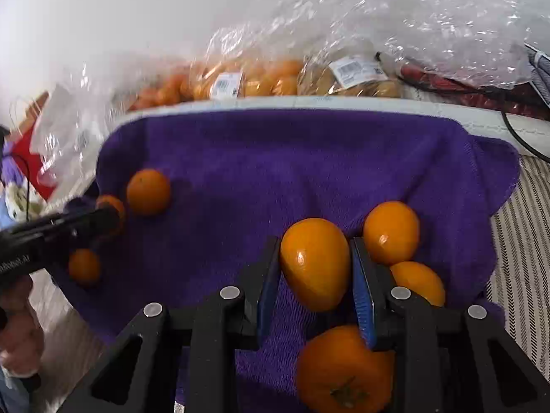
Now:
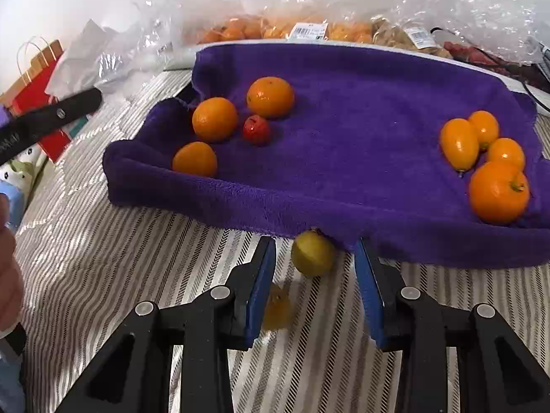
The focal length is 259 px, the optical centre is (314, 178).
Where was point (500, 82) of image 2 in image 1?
[457, 126]
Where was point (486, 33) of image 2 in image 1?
[451, 46]
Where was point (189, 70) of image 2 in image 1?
hidden
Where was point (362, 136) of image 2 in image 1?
[222, 245]
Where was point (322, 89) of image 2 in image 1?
[211, 170]
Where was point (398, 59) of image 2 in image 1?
[299, 117]
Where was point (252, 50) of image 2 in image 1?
[159, 123]
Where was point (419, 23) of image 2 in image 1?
[353, 50]
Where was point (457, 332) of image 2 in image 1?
on the gripper
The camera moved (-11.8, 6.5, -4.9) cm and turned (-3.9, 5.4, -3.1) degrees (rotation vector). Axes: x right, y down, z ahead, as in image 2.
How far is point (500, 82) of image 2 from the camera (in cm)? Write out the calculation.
Same point in image 1: (457, 126)
Lens distortion: too large to triangulate
Estimated depth: about 21.5 cm
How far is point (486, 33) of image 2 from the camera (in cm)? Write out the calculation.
Same point in image 1: (451, 46)
Lens distortion: too large to triangulate
Estimated depth: about 26.1 cm
